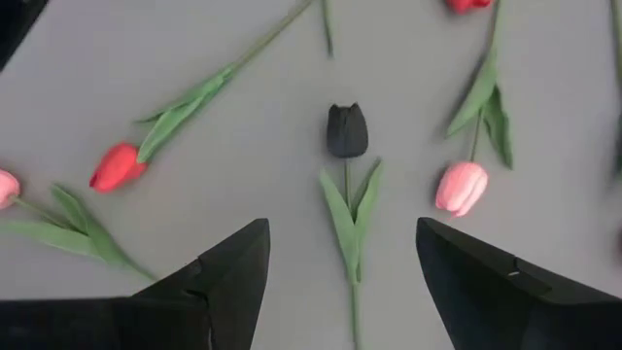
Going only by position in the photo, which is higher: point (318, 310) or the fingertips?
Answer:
The fingertips
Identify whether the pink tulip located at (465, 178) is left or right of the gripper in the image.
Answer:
Right
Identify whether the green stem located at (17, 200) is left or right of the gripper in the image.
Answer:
Left
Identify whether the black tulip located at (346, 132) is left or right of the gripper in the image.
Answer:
Right
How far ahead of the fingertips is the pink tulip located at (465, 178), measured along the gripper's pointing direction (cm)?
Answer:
Around 14.3 centimetres
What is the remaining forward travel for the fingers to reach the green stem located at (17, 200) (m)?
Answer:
Around 0.149 metres
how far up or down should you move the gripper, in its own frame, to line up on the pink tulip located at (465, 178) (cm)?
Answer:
Down: 3.5 centimetres
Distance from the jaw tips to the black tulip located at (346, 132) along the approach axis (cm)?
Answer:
Around 15.6 centimetres
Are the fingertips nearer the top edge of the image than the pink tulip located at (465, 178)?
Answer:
No
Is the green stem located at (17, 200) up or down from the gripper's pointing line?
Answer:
Down
